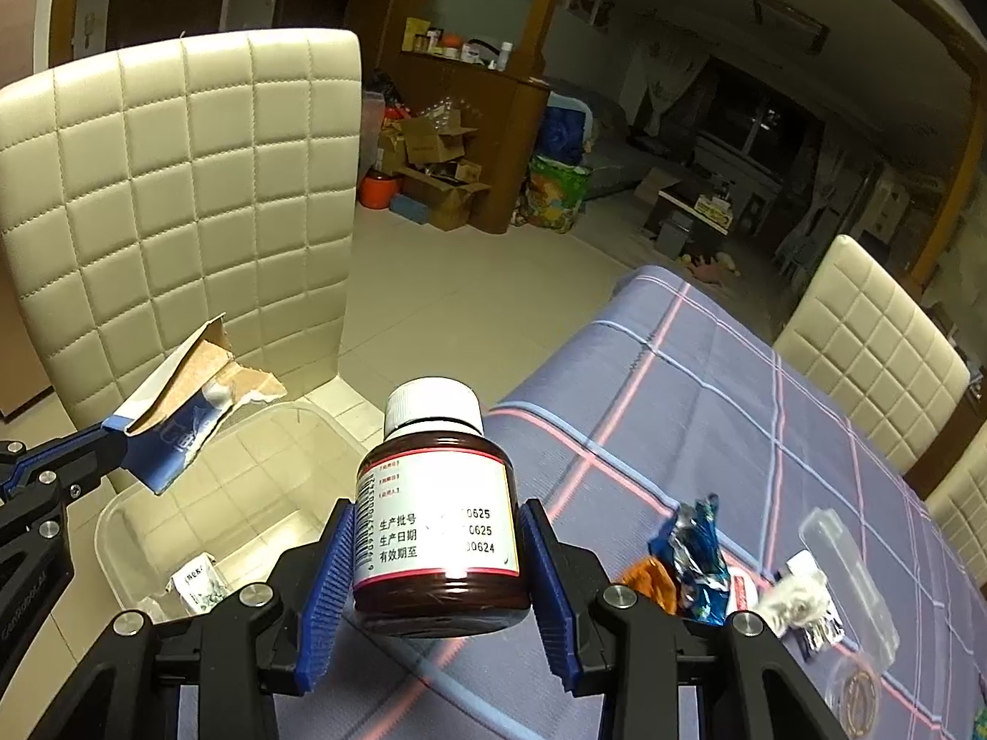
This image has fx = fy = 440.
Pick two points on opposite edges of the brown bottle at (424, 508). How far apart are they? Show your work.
Physical size ≈ 3.9 cm
Edge pixels: (356, 517), (516, 498)
Size in the image = √((516 - 356)² + (517 - 498)²) = 161 px
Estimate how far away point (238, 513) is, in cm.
50.1
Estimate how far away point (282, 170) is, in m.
0.38
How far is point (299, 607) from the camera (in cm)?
7.4
